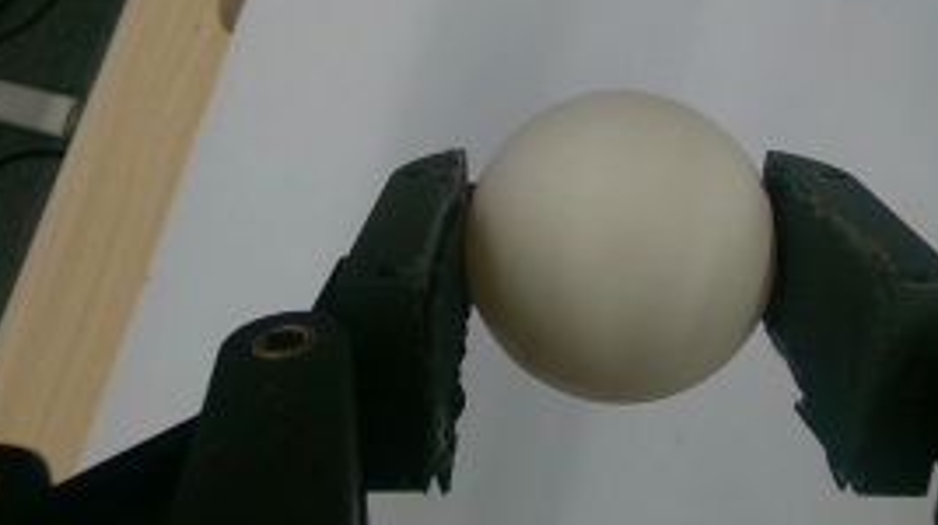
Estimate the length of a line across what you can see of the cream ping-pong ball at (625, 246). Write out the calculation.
Actual size ≈ 3.3 cm
Edges: (467, 246), (771, 246)
Apparent size = 771 - 467 = 304 px
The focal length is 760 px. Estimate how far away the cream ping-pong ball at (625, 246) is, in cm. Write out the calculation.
Distance = focal length * actual size / apparent size = 760 * 3.3 / 304 = 8.2 cm
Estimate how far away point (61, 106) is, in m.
1.248
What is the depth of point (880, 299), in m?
0.063
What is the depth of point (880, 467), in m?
0.067
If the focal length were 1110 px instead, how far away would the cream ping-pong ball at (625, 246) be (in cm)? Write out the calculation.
Distance = focal length * actual size / apparent size = 1110 * 3.3 / 304 = 12.0 cm
